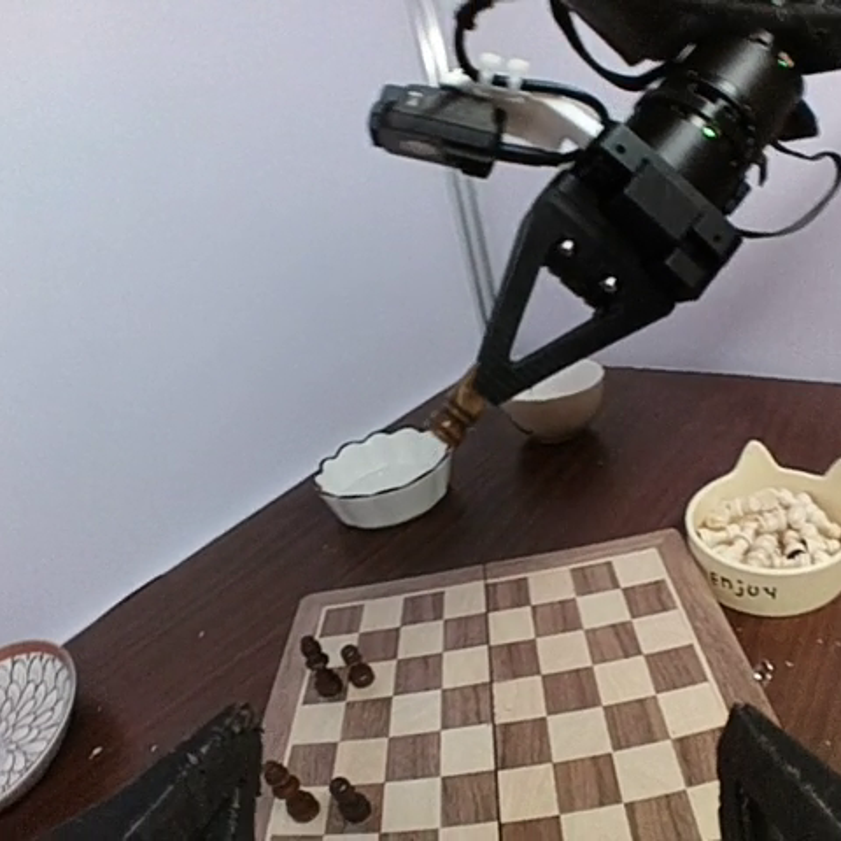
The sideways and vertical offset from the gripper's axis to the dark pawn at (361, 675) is 8 cm left and 18 cm down.
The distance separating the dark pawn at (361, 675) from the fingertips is 26 cm.
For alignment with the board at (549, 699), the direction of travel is right.
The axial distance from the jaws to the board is 15 cm.
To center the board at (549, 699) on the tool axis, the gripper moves 3 cm right and 17 cm down.
